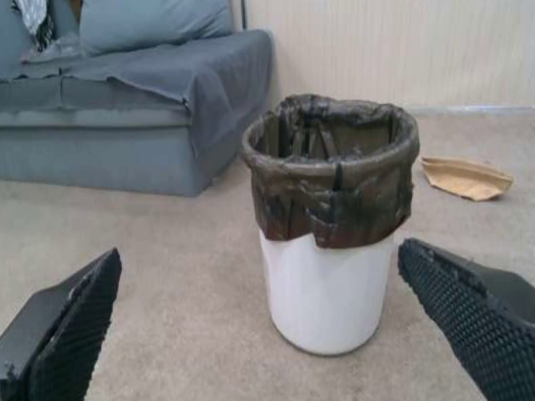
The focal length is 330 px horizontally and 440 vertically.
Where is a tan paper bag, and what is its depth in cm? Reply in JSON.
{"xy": [465, 177], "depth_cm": 86.5}
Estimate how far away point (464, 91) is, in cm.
130.6
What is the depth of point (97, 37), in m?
1.390
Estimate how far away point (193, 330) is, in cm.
56.2
